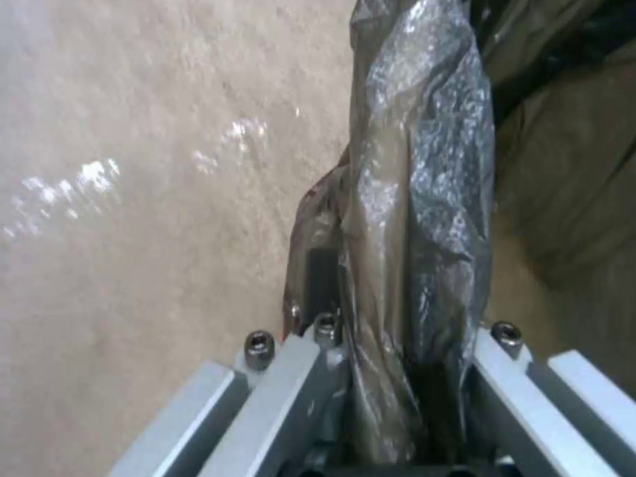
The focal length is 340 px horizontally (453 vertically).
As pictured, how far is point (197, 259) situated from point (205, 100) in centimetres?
15.2

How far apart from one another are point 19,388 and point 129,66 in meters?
0.267

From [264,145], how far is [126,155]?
0.160 m

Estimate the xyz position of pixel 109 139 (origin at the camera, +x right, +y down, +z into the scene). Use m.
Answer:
(-0.221, -0.078, 0.354)

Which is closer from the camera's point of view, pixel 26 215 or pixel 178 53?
pixel 26 215

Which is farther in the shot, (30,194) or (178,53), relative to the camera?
(178,53)

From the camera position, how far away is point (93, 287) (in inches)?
12.66

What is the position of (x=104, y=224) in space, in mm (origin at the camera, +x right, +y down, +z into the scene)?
(-215, -10, 336)

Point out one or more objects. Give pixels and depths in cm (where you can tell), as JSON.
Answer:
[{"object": "carpet floor", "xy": [116, 263], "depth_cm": 33.4}, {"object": "trash can", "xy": [409, 193]}]

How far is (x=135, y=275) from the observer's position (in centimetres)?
34.0

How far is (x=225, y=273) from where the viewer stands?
37.7 centimetres

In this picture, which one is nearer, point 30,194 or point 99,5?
point 30,194

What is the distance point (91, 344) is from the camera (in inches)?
12.32

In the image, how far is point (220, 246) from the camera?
0.383m

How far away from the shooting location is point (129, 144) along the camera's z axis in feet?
1.189

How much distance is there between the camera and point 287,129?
18.34 inches

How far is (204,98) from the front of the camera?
1.364ft

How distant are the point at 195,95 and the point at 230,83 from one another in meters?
0.050
